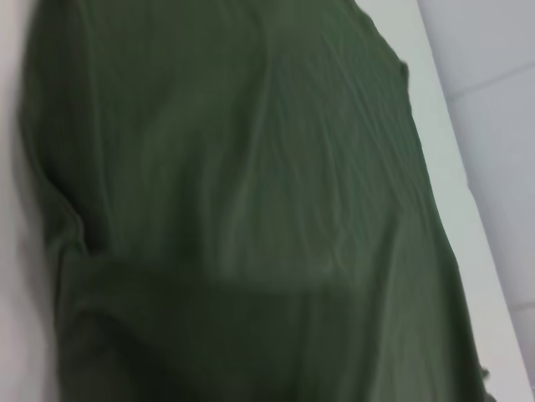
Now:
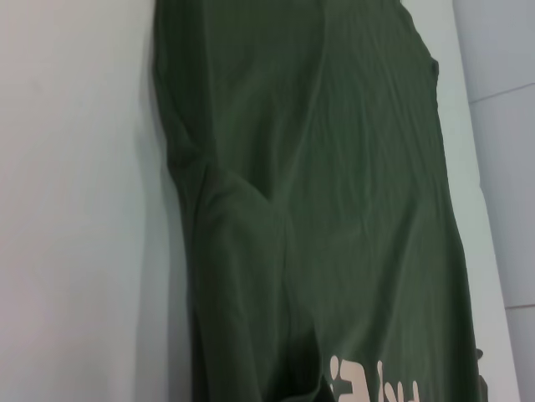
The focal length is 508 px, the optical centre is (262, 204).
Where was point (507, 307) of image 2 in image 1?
[512, 309]
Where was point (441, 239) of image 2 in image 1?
[431, 253]
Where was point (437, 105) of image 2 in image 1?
[411, 108]
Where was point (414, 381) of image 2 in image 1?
out of view
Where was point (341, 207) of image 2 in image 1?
[306, 243]
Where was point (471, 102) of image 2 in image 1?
[448, 99]
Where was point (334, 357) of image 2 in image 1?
out of view
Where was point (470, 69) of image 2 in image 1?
[443, 66]
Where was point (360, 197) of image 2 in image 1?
[329, 226]
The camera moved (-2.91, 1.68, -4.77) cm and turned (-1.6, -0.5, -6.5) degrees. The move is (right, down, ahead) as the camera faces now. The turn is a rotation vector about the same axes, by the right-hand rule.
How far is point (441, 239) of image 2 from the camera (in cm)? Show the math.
Match in image 1: (431, 253)
Lens distortion: small
With the camera's turn undone = (431, 253) rotated by (1.6, 0.5, 6.5) degrees = (430, 258)
Parallax in y = 258 − 239 = 19 px
Pixels from centre = 258 − 204 = 54 px
Depth = (focal length × move down − pixels from centre × move ahead) ÷ parallax = (508 × 1.68 − 54 × (-4.77)) ÷ 19 = (853.44 − (-257.58)) ÷ 19 = 1111.02 ÷ 19 = 58.5 cm
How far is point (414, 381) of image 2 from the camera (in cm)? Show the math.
Match in image 1: out of view, so can't triangulate
Depth by eye ≈ 40.3 cm
